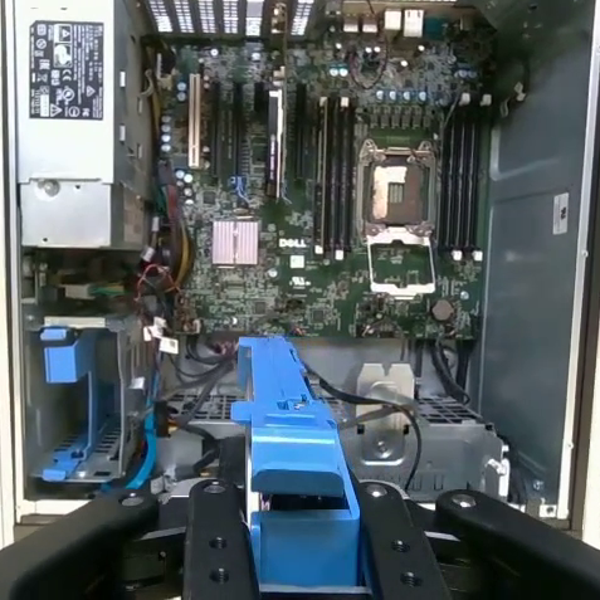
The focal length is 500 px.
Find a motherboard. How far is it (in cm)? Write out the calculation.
Pixel: (318, 171)
Opposite edges: (324, 35), (324, 335)
Apparent size = 335 − 35 = 300 px
Actual size ≈ 29.3 cm
Depth = focal length × actual size / apparent size = 500 × 29.3 / 300 = 48.8 cm
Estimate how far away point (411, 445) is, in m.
0.432
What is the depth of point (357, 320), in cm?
50.8
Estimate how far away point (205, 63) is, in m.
0.483
